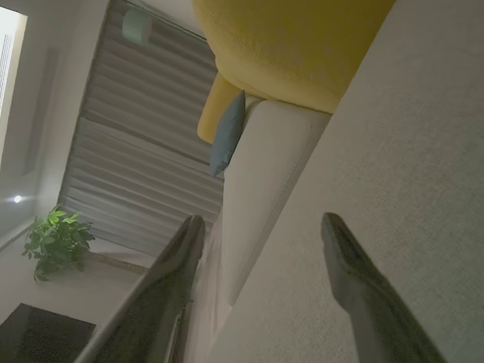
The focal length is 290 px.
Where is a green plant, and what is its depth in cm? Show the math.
Location: (58, 242)
Endpoints: (44, 281), (69, 215)
Apparent size = √((69 − 44)² + (281 − 215)²) = 71 px
Physical size ≈ 76.4 cm
Depth = focal length × physical size / apparent size = 290 × 76.4 / 71 = 312.1 cm
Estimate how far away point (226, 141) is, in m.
1.741
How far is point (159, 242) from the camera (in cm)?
420.7
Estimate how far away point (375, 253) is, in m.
0.226
